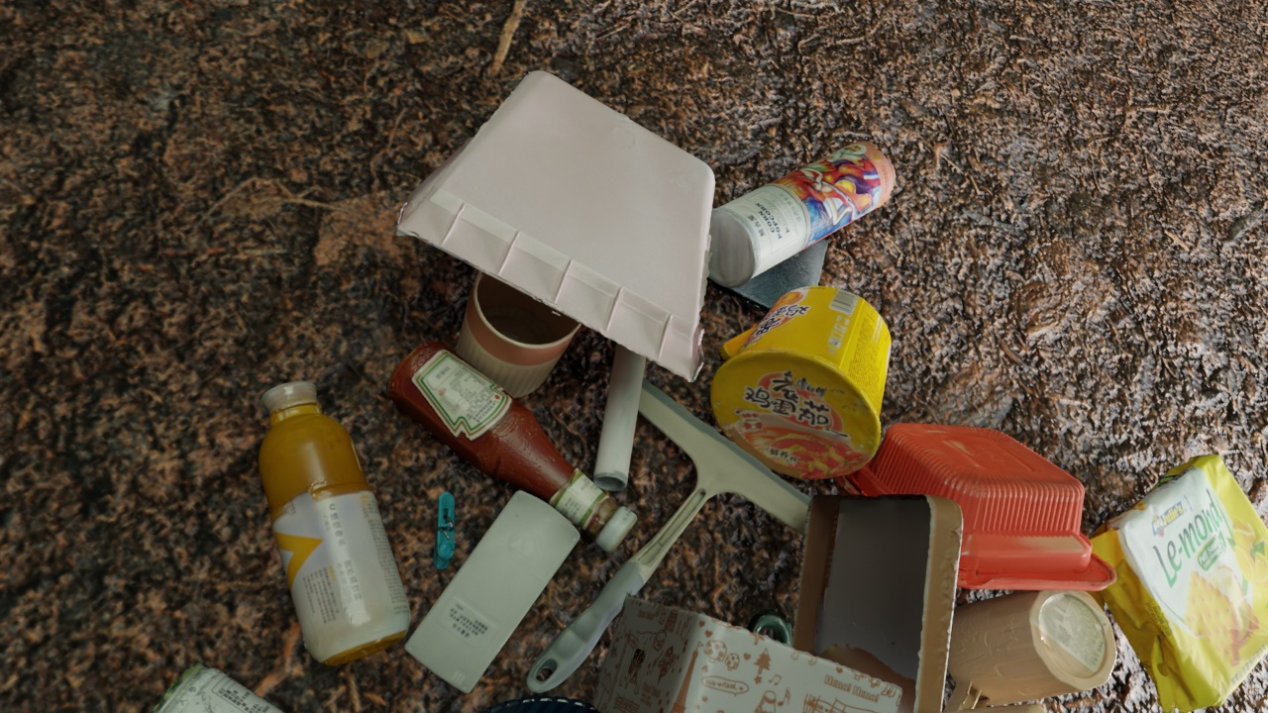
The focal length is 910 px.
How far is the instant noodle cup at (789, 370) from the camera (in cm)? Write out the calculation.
Edge pixels: (802, 287), (802, 479)
True size ≈ 15.8 cm
Size in pixels = 479 - 287 = 192 px
Distance from the camera = focal length * true size / size in pixels = 910 * 15.8 / 192 = 74.9 cm
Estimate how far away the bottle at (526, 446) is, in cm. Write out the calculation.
Edge pixels: (403, 359), (625, 536)
True size ≈ 20.8 cm
Size in pixels = sqrt((625 - 403)^2 + (536 - 359)^2) = 284 px
Distance from the camera = focal length * true size / size in pixels = 910 * 20.8 / 284 = 66.6 cm
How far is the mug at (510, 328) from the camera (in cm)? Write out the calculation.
Edge pixels: (467, 301), (564, 352)
True size ≈ 8.4 cm
Size in pixels = sqrt((564 - 467)^2 + (352 - 301)^2) = 110 px
Distance from the camera = focal length * true size / size in pixels = 910 * 8.4 / 110 = 69.5 cm
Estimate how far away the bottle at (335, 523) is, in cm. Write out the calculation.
Edge pixels: (288, 383), (365, 657)
True size ≈ 19.1 cm
Size in pixels = sqrt((365 - 288)^2 + (657 - 383)^2) = 285 px
Distance from the camera = focal length * true size / size in pixels = 910 * 19.1 / 285 = 61.0 cm
